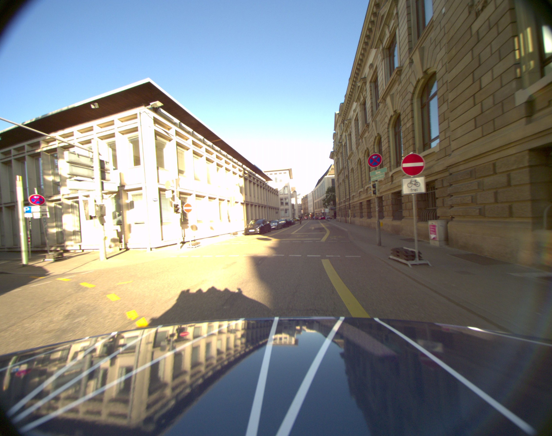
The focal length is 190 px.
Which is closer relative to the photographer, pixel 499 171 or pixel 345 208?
pixel 499 171

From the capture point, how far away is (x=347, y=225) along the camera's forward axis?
82.7 ft

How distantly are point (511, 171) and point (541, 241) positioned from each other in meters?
1.78

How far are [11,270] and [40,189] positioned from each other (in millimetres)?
9885

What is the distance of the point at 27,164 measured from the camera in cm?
1515

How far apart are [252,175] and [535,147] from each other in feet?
95.0

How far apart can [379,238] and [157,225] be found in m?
13.6

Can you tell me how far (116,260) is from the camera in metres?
9.93

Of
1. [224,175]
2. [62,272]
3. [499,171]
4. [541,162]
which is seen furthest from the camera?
[224,175]

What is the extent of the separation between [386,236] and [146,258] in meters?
14.1

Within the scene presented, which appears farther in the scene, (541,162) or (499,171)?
(499,171)

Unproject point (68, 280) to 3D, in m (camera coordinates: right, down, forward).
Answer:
(-7.37, 2.15, 6.86)

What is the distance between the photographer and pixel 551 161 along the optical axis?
4.25m

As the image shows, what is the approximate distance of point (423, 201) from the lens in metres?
9.56

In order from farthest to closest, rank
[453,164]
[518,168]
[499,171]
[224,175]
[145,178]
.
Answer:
1. [224,175]
2. [145,178]
3. [453,164]
4. [499,171]
5. [518,168]

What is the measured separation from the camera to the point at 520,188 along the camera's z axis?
4.55 m

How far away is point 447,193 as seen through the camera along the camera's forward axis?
24.1ft

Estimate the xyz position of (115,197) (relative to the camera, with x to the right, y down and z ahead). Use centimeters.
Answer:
(-1078, -150, 1291)

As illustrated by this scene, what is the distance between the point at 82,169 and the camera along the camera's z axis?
9.21 m

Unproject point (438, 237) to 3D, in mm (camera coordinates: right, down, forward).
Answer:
(6137, 647, 7389)

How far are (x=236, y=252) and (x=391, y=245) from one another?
7555 millimetres

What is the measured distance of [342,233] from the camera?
16285 millimetres

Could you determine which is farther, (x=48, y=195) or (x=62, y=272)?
(x=48, y=195)
